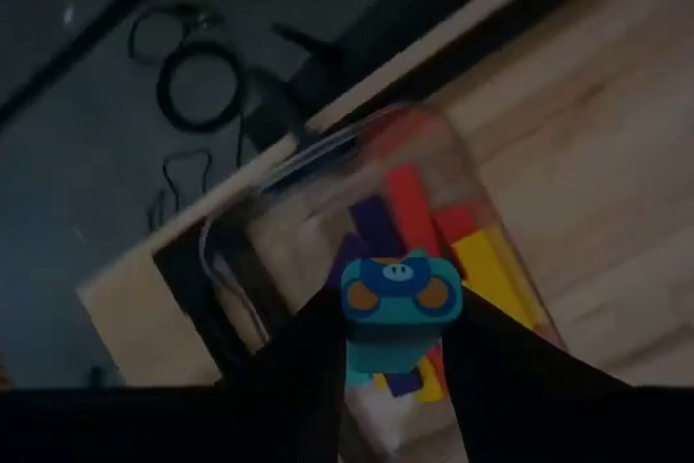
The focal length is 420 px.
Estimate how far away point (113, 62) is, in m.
1.385
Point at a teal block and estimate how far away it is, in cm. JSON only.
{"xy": [400, 299], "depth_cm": 8.2}
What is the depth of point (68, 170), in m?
1.457
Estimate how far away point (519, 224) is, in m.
0.312
